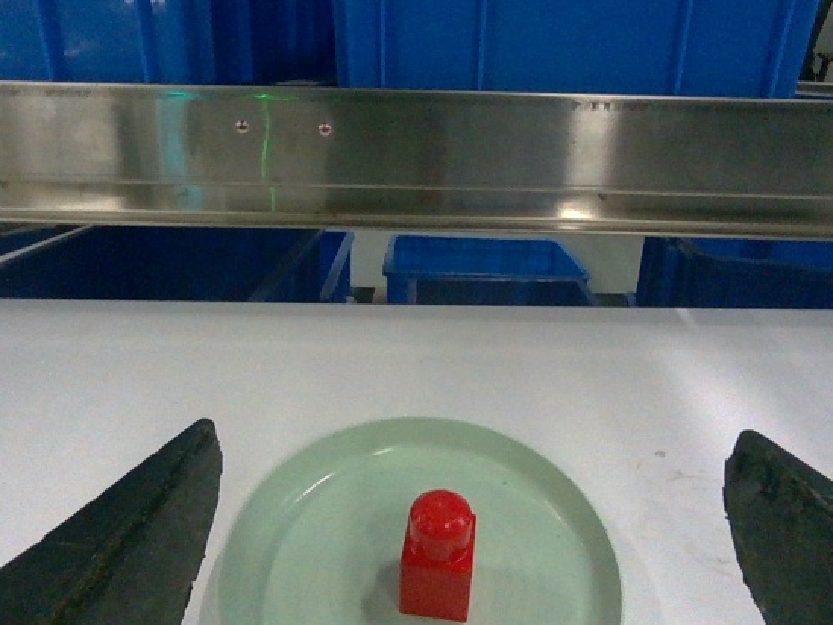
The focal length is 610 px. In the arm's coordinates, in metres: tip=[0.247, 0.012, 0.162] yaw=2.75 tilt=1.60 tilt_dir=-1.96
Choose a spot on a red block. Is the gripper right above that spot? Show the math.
Red block: at (437, 557)
Going straight down, the gripper lands: below the image
Offset right in the image ~ -0.001 m
Offset up in the image ~ 0.099 m
Image right, in the arm's axes = (cos(yaw), sin(yaw)) = (cos(2.75), sin(2.75)) = (-0.924, 0.382)
Image up, in the arm's axes = (-sin(yaw), cos(yaw)) = (-0.382, -0.924)
Move = offset right * image right + offset up * image up = -0.001 * (-0.924, 0.382) + 0.099 * (-0.382, -0.924) = (-0.037, -0.092) m
New position = tip + move = (0.247, 0.012) + (-0.037, -0.092) = (0.210, -0.080) m
Length of the move = sqrt((-0.037)**2 + (-0.092)**2) = 0.099 m
Lined up (within 0.02 m)? 0.099 >= 0.02, so no
